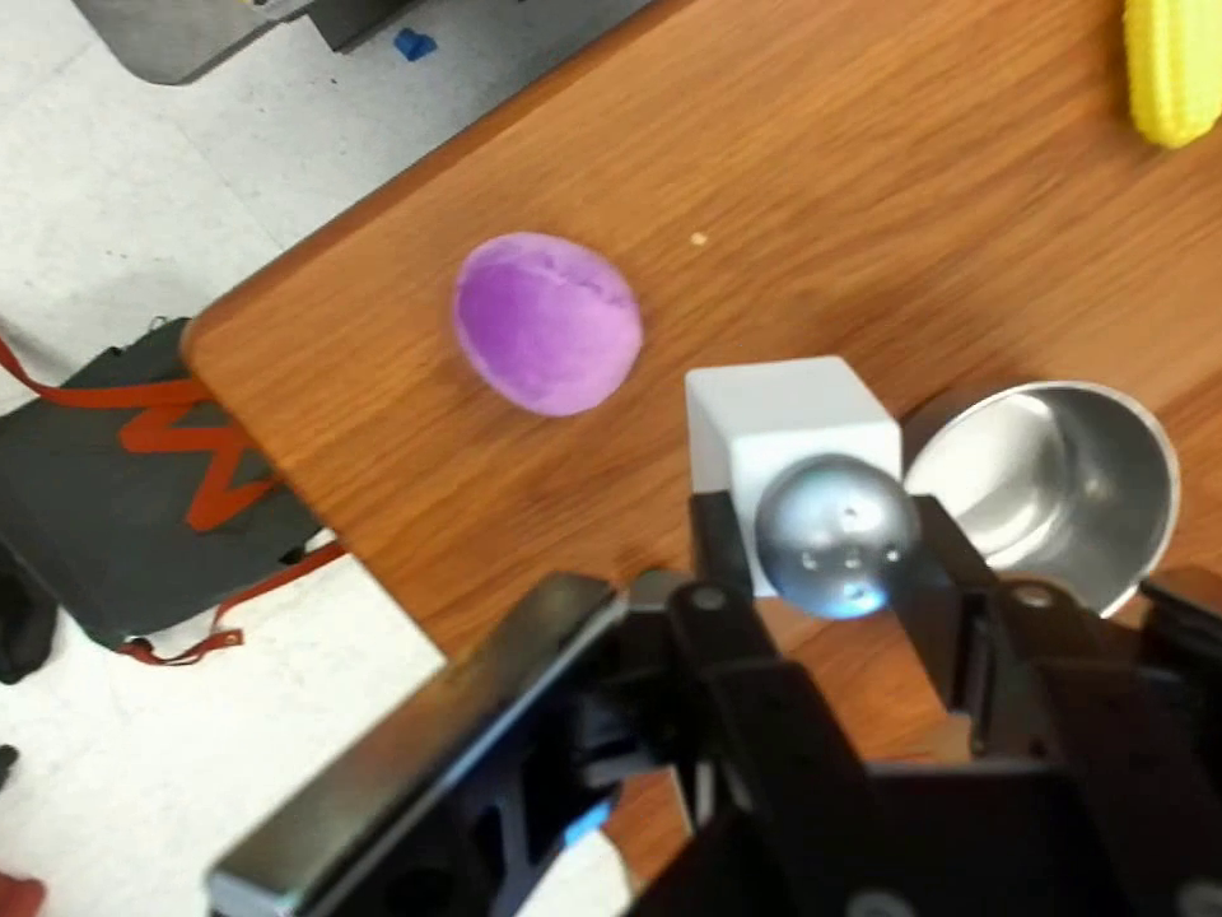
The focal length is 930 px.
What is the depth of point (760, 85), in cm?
33.8
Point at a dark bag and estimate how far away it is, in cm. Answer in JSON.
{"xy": [115, 475], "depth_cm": 97.3}
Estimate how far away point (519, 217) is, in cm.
34.3
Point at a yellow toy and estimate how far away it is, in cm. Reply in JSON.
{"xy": [1172, 106], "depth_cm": 33.4}
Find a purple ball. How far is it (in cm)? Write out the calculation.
Position in the image: (550, 333)
Edges: (458, 280), (631, 366)
Span in the image = √((631 − 458)² + (366 − 280)²) = 193 px
Real span ≈ 6.5 cm
Depth = focal length × real span ÷ span in the image = 930 × 6.5 ÷ 193 = 31.3 cm
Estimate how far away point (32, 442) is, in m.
0.959
